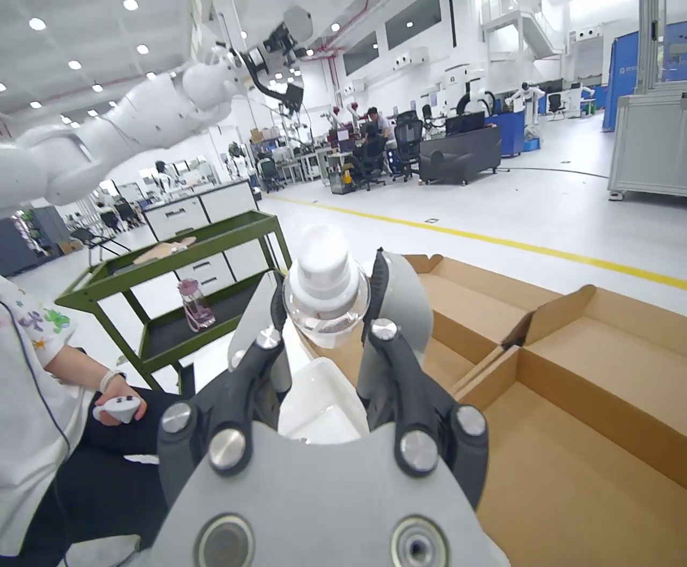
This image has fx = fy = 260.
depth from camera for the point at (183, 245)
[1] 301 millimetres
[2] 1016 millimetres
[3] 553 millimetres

[2]

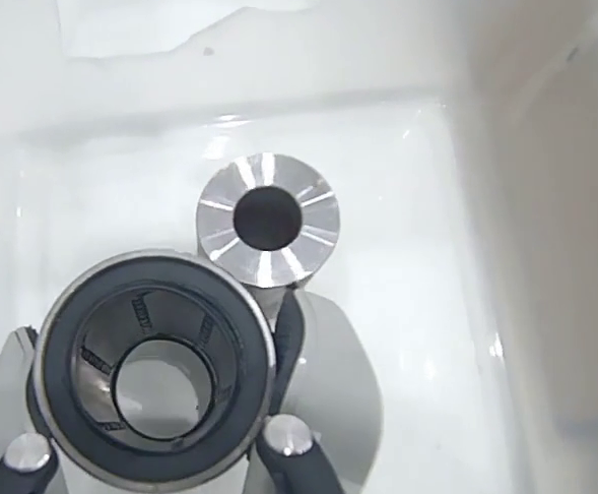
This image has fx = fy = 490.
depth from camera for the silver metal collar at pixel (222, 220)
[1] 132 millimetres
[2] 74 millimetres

[1]

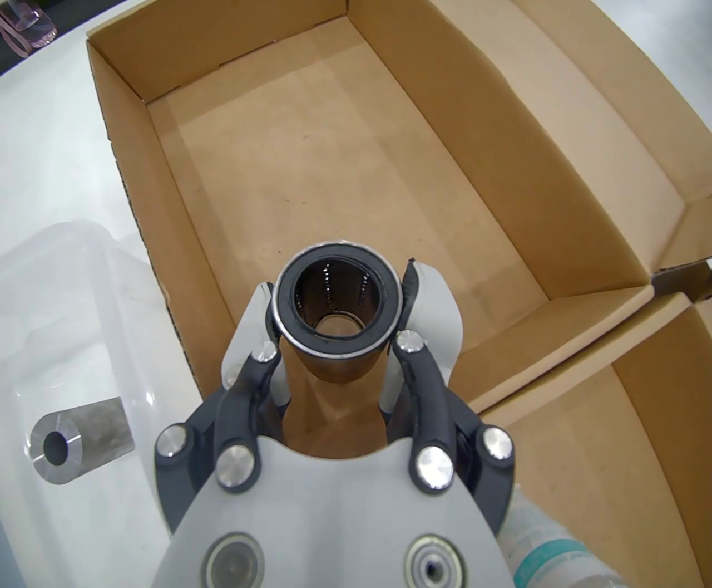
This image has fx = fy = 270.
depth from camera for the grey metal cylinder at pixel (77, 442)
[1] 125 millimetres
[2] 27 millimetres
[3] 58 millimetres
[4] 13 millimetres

[1]

